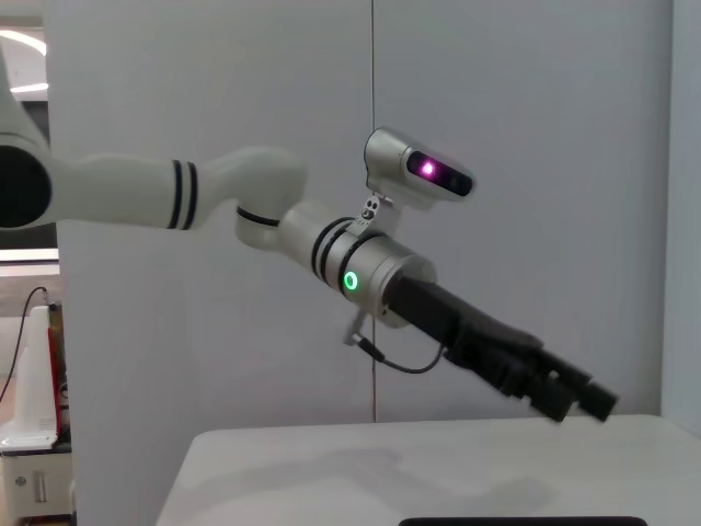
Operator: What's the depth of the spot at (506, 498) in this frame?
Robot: 62.5 cm from the camera.
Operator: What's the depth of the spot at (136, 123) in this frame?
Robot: 78.8 cm from the camera.
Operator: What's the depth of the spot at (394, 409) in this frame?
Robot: 86.5 cm from the camera.
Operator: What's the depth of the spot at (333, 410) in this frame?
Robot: 85.9 cm from the camera.
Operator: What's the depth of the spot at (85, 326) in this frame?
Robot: 82.4 cm from the camera.
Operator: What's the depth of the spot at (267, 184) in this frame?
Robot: 58.7 cm from the camera.
